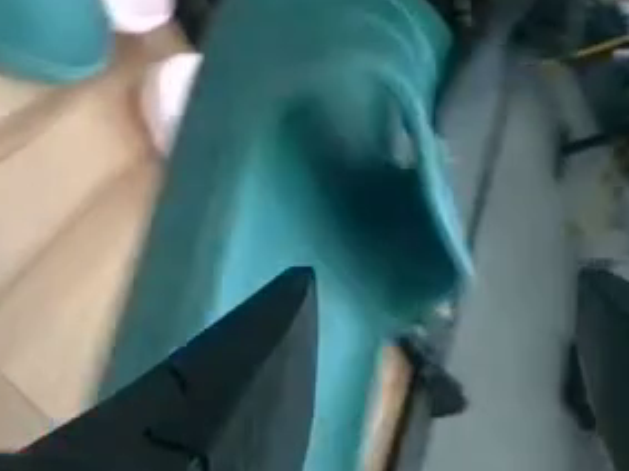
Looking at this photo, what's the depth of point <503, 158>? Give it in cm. Point <503, 158> sits about 375.9 centimetres away.
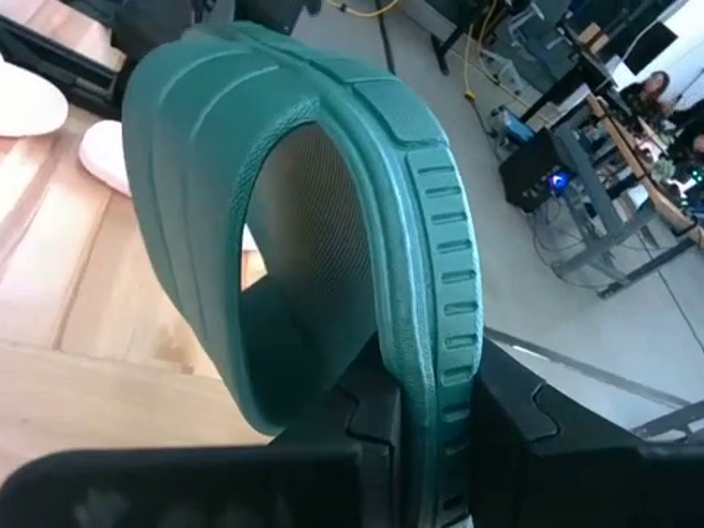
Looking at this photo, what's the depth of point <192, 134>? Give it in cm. Point <192, 134> sits about 11.6 centimetres away.
